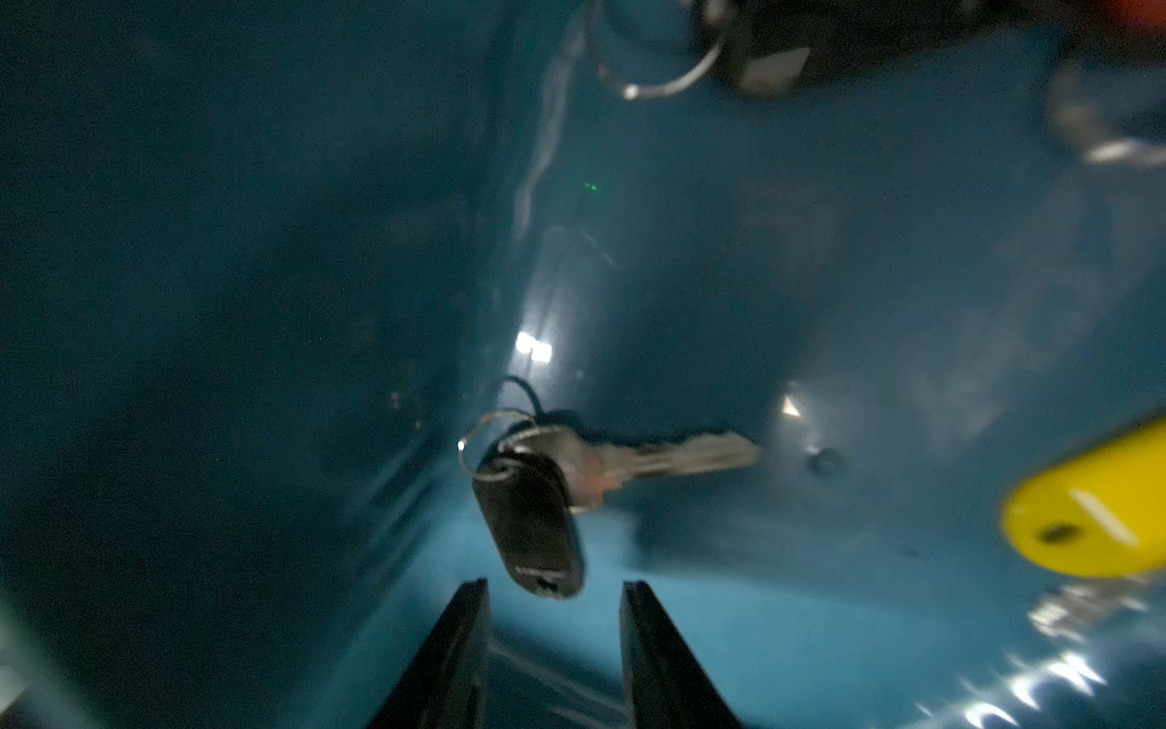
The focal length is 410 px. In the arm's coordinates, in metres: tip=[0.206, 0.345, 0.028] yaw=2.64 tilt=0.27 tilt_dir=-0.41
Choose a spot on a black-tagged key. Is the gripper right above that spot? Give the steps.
Black-tagged key: at (529, 525)
Spot straight below the gripper: (576, 572)
Gap right in the image ≈ -0.012 m
Gap up in the image ≈ 0.013 m
Image right, in the arm's axes = (cos(yaw), sin(yaw)) = (cos(2.64), sin(2.64)) = (-0.877, 0.481)
Image up, in the arm's axes = (-sin(yaw), cos(yaw)) = (-0.481, -0.877)
Move = gap right × image right + gap up × image up = -0.012 × (-0.877, 0.481) + 0.013 × (-0.481, -0.877) = (0.004, -0.017) m
Goal = tip + move = (0.206, 0.345) + (0.004, -0.017) = (0.210, 0.328) m
Distance to move = √(0.004² + (-0.017)²) = 0.017 m
Lined up (within 0.02 m)? 0.017 < 0.02, so yes
